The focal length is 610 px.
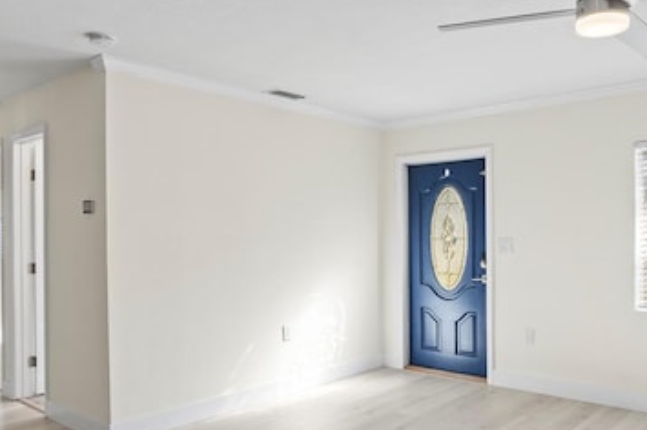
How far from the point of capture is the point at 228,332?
15.0ft

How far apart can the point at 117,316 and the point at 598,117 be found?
3777 millimetres

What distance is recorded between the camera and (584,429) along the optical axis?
394 centimetres

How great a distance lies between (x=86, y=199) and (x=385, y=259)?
9.72 ft

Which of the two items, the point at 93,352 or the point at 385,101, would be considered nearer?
the point at 93,352

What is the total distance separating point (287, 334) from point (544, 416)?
211 cm

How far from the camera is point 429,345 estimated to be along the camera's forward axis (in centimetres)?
578

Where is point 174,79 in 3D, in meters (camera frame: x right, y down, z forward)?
(-1.02, -0.93, 4.28)

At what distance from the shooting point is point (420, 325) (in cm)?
588

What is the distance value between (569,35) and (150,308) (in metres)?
3.11

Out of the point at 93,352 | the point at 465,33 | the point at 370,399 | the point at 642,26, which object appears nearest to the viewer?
the point at 642,26

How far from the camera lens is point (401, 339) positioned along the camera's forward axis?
5861mm

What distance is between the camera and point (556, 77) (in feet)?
14.0

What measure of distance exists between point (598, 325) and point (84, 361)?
3.76 meters

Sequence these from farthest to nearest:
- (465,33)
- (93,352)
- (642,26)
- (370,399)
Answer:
(370,399) → (93,352) → (465,33) → (642,26)

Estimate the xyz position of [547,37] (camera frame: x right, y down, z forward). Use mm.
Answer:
(1276, -1005, 3408)

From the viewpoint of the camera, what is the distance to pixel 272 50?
3678 millimetres

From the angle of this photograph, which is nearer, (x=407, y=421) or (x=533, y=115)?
(x=407, y=421)

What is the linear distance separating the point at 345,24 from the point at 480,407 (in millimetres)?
2995

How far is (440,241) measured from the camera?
18.7ft

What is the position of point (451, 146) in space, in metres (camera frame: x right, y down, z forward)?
(1.18, -0.62, 5.52)

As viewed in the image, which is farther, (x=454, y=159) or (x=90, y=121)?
(x=454, y=159)

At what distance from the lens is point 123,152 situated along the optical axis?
13.2ft
